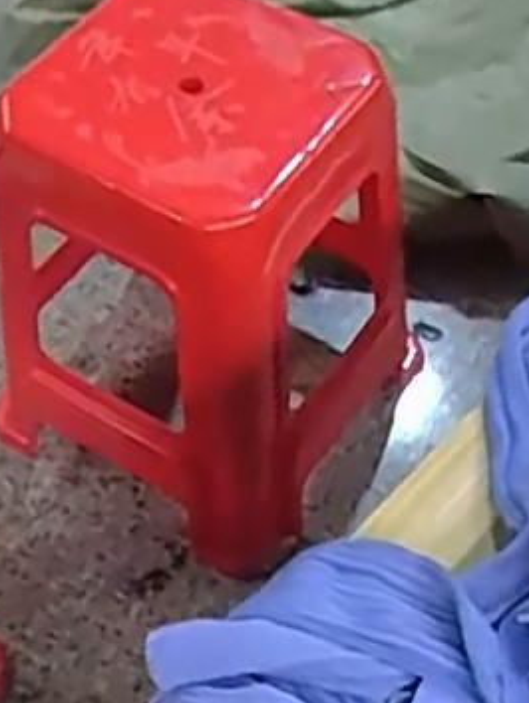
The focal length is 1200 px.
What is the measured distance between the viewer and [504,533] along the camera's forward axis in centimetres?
61.5

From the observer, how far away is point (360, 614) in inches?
22.66

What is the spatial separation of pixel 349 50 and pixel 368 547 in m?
0.728

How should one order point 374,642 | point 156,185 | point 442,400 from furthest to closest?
point 442,400, point 156,185, point 374,642

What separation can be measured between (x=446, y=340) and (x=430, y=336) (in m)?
0.022

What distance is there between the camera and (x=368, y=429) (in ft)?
5.146

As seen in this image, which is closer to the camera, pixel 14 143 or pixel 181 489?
pixel 14 143

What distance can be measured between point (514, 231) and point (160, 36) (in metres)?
0.593

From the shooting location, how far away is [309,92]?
1154 mm

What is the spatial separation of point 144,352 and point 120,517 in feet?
0.800

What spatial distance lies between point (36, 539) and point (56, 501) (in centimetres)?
5.5

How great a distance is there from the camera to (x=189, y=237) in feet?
3.572

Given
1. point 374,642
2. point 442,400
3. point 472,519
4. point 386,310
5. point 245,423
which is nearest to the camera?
point 374,642

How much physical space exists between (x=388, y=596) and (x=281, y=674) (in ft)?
0.218

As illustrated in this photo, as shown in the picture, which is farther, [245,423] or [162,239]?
[245,423]

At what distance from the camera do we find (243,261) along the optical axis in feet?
3.742

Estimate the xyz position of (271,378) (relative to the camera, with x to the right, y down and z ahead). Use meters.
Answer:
(0.007, 0.029, 1.262)

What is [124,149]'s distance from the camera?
1096 mm

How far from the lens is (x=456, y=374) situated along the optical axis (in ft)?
5.244

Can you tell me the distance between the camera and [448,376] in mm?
1600

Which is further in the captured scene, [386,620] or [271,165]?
[271,165]

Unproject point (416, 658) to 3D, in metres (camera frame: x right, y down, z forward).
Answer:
(0.072, 0.145, 0.556)

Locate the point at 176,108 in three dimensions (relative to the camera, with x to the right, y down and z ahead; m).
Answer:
(-0.083, -0.227, 1.144)
